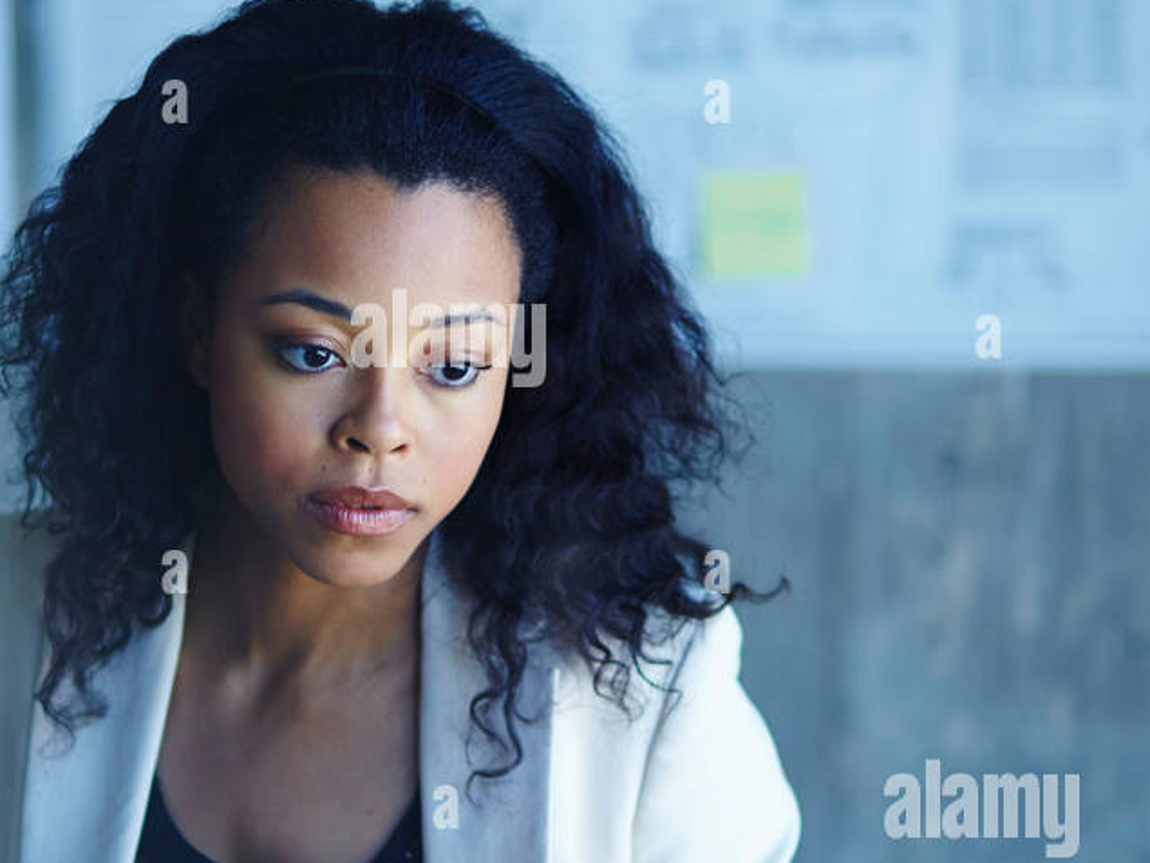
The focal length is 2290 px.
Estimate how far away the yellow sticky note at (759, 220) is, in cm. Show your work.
Opposite edges: (753, 171), (753, 281)
Real size ≈ 10.8 cm
Apparent size = 281 - 171 = 110 px
Depth = focal length · real size / apparent size = 2290 · 10.8 / 110 = 224.8 cm
